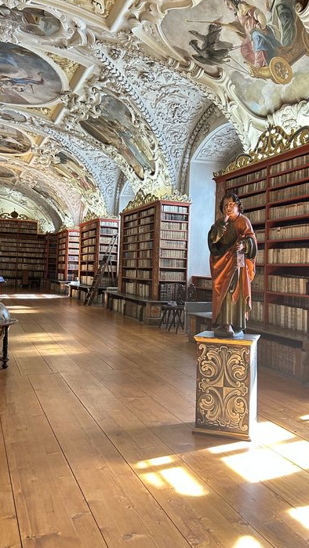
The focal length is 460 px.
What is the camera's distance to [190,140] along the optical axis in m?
13.3

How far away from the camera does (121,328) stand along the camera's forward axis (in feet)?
40.3

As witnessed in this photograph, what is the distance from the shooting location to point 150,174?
14.6 m

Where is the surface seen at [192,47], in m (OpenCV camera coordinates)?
(0.77, -4.60, 9.21)

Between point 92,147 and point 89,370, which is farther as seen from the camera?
point 92,147

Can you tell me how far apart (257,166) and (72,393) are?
533 cm

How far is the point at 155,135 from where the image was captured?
1303 cm

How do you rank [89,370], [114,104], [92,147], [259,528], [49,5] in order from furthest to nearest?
[92,147]
[114,104]
[49,5]
[89,370]
[259,528]

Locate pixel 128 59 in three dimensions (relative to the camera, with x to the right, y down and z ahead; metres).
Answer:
(-0.62, -5.04, 10.68)

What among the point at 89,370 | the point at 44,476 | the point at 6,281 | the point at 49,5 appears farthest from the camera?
the point at 6,281

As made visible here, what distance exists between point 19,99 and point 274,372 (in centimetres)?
1200

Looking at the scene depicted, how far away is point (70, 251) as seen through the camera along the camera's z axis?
91.2 feet

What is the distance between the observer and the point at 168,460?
3865 millimetres

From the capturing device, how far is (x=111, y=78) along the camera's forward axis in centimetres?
1156

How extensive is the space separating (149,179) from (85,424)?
11.2 metres

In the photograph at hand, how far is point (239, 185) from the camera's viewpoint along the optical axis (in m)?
9.16

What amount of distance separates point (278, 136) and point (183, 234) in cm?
585

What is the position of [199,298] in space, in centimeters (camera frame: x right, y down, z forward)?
(133, 71, 1355)

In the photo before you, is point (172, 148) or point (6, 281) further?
point (6, 281)

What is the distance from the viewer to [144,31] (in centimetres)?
922

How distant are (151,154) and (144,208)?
5.95 ft

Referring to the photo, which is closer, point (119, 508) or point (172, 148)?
point (119, 508)

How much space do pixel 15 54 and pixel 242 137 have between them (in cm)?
620
